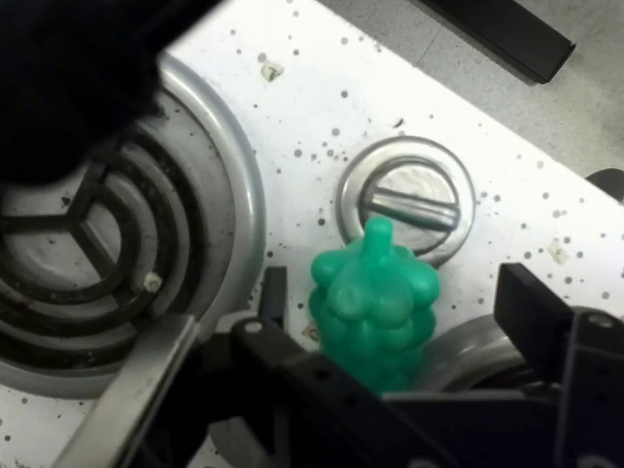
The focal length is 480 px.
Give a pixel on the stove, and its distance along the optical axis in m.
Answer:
[302,195], 0.182 m

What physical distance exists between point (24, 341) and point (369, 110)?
0.15 m

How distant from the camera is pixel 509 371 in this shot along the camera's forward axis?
6.71 inches

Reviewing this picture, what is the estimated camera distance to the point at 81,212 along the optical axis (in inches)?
6.74

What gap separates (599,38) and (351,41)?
0.77 metres

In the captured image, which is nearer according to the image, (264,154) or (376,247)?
(376,247)

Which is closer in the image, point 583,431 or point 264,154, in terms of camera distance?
point 583,431

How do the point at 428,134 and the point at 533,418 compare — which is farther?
the point at 428,134

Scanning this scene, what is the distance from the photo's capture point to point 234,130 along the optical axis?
17.2cm

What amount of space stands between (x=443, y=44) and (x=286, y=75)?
654mm

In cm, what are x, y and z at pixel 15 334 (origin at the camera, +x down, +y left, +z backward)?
(3.6, 10.5, -17.0)

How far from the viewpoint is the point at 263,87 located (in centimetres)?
17.8

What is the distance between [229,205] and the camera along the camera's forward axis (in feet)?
0.57

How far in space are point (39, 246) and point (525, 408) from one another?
0.540 feet

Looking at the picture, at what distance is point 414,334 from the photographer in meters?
0.15

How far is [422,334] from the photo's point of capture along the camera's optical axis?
154mm

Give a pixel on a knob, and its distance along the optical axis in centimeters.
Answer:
(407, 195), 17.1 centimeters

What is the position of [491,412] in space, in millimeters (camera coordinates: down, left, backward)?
(34, -34, -91)

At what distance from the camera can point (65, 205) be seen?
17.3 centimetres
